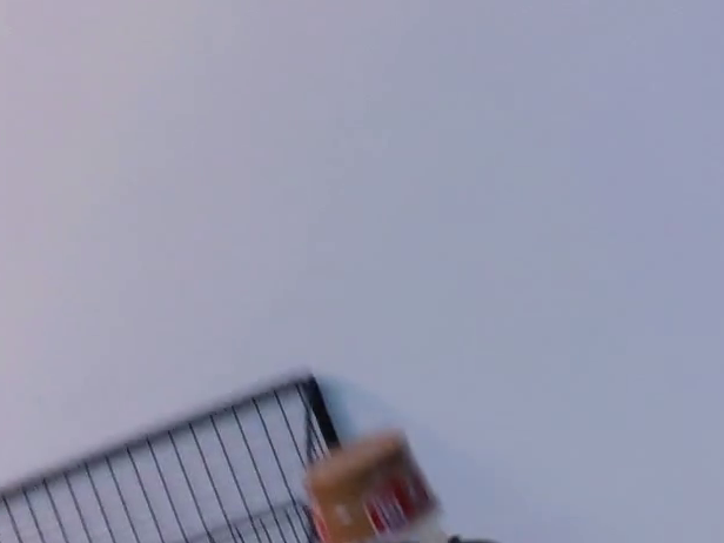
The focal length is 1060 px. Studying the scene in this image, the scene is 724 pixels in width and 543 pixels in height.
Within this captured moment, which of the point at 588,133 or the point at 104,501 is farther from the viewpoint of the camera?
the point at 104,501

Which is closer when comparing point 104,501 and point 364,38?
point 364,38

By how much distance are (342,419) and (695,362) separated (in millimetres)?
196

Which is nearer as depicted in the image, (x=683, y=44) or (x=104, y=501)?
(x=683, y=44)

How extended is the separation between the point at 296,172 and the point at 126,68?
102 millimetres

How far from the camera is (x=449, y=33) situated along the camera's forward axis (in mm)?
555

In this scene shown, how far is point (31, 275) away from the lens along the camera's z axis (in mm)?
595

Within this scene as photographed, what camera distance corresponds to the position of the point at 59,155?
58.2 cm

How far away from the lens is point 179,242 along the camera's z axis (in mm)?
585

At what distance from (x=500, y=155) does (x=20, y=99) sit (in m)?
0.25

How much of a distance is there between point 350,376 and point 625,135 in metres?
0.20

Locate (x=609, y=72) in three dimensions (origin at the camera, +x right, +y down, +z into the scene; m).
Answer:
(0.127, -0.102, 0.551)

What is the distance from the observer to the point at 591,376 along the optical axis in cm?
57.8

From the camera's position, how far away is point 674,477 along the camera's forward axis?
58.3cm

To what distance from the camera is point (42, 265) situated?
593 mm

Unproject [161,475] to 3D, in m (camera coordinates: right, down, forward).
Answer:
(-0.114, 0.117, 0.607)

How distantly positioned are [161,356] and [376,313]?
0.12m

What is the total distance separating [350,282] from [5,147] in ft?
0.65

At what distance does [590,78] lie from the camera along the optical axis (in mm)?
553

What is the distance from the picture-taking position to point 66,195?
0.58 metres

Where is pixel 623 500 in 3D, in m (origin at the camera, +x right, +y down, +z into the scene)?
(0.147, 0.128, 0.587)
